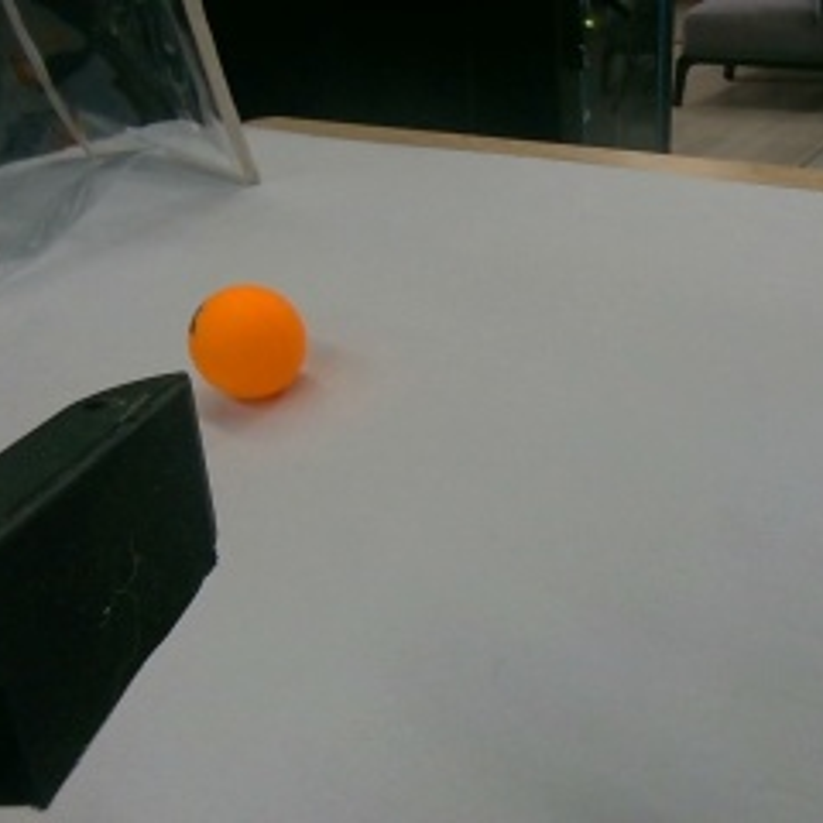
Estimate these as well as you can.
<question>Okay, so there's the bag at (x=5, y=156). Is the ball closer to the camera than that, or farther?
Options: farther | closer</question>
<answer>closer</answer>
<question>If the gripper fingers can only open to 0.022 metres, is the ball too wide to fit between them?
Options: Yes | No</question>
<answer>Yes</answer>
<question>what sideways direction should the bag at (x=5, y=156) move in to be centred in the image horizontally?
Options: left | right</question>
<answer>right</answer>
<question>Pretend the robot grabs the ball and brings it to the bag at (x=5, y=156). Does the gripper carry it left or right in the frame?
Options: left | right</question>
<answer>left</answer>
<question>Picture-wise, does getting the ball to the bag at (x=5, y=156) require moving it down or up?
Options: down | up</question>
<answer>up</answer>
